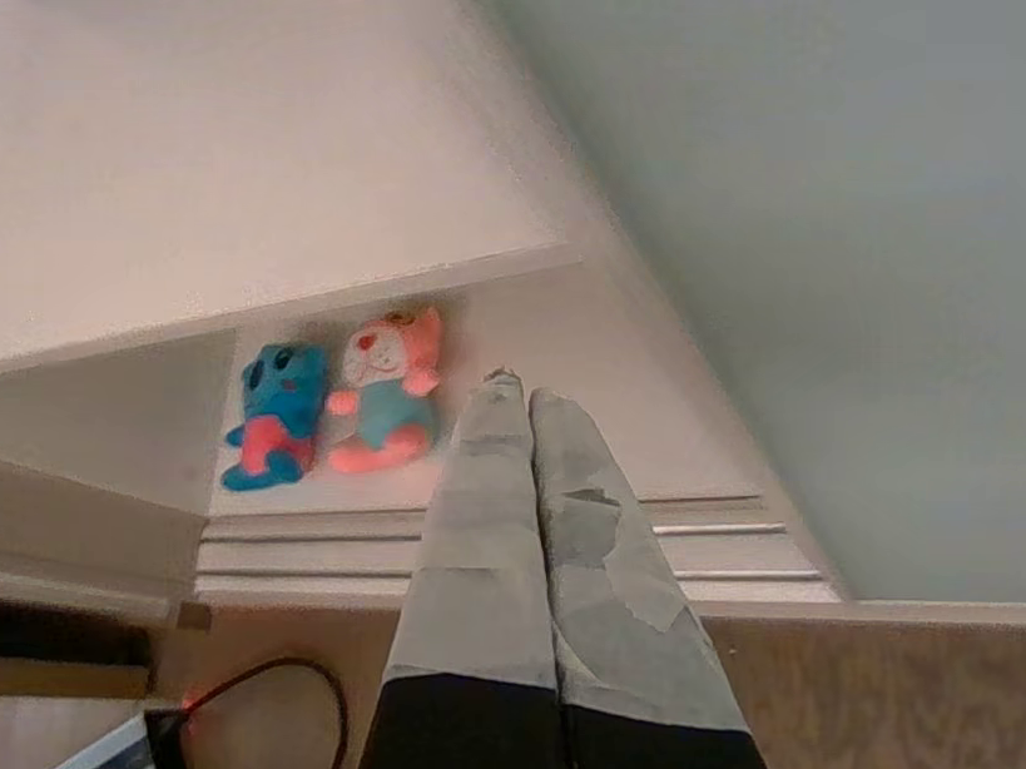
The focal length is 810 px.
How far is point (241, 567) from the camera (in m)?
1.010
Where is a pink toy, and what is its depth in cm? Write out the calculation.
Location: (391, 348)
Endpoints: (379, 469), (387, 315)
Span in pixels = sqrt((387 - 379)^2 + (469 - 315)^2) = 154 px
Actual span: about 16.9 cm
Distance from the camera = focal length * actual span / span in pixels = 810 * 16.9 / 154 = 88.9 cm
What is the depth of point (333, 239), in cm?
40.4
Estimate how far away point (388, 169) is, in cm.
40.1
